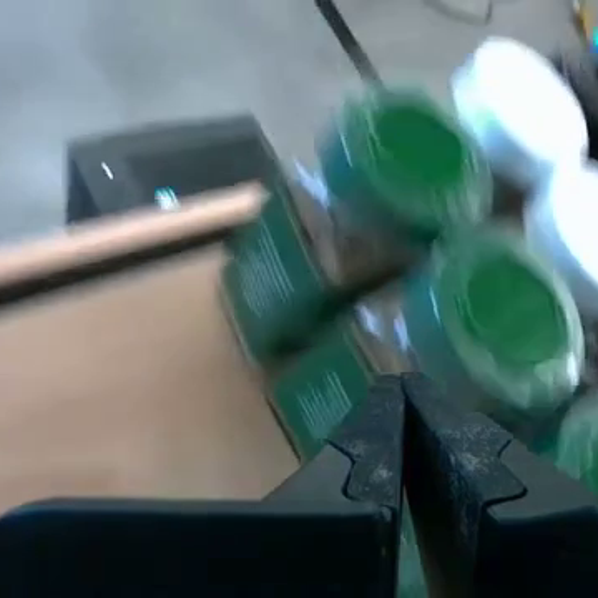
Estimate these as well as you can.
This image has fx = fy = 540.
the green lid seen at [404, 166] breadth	39 millimetres.
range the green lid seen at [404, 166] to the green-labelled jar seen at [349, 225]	19 millimetres.
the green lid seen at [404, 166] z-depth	130 millimetres.
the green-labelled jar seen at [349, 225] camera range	132 millimetres.
